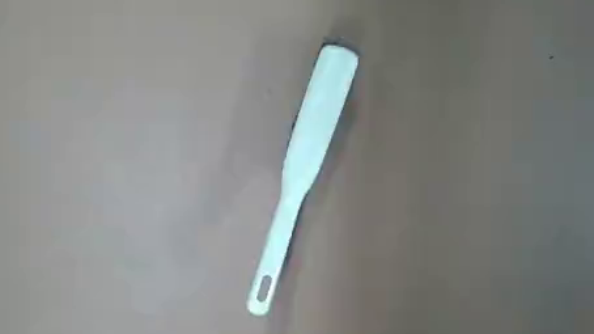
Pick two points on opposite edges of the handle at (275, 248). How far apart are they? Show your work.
Real span ≈ 12.1 cm
Edges: (255, 314), (290, 201)
Apparent span = sqrt((290 - 255)^2 + (314 - 201)^2) = 118 px
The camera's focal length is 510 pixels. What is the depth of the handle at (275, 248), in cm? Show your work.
Distance from the camera = focal length * real span / apparent span = 510 * 12.1 / 118 = 52.3 cm
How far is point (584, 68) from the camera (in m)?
0.532
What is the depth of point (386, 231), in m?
0.581
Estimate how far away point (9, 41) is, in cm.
52.9
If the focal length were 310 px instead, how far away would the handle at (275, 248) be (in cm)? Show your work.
Distance from the camera = focal length * real span / apparent span = 310 * 12.1 / 118 = 31.8 cm
